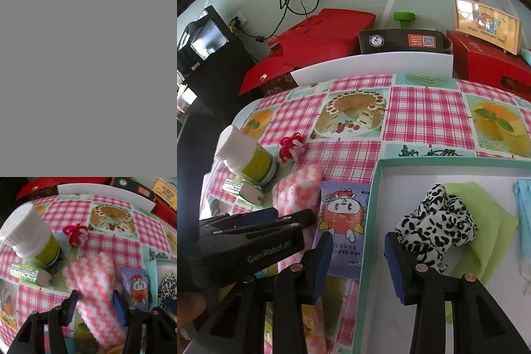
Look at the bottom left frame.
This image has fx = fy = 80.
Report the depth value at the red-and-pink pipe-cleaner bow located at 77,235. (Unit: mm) That's 131 mm.
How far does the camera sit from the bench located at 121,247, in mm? Somewhere near 150 mm.
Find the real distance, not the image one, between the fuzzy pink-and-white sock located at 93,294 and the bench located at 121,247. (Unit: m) Close to 0.103 m.
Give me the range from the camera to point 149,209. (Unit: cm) Looks like 21.9 cm.
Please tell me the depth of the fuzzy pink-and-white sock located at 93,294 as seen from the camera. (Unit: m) 0.107 m or so.
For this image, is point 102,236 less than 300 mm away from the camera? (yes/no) Yes.
